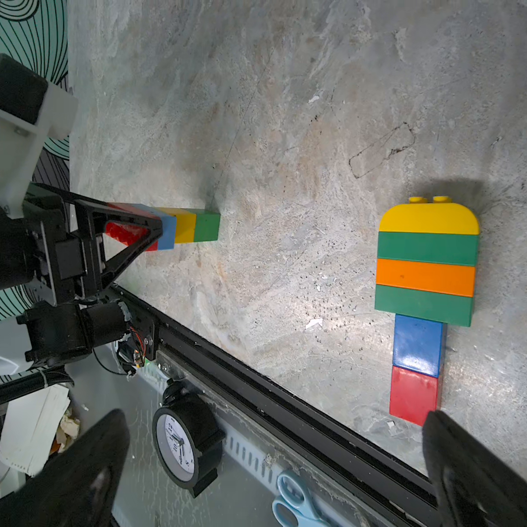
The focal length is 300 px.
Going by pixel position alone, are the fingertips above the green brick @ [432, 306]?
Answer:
no
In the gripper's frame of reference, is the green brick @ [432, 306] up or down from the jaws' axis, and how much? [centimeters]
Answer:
down: 3 centimeters
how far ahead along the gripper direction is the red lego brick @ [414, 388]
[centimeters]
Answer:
10 centimeters
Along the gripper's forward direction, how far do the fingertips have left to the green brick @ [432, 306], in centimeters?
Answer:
11 centimeters
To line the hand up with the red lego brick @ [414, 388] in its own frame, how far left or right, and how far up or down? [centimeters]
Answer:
right: 11 centimeters; down: 9 centimeters
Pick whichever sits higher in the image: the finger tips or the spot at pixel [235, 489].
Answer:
the finger tips
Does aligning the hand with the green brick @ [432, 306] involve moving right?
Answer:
yes
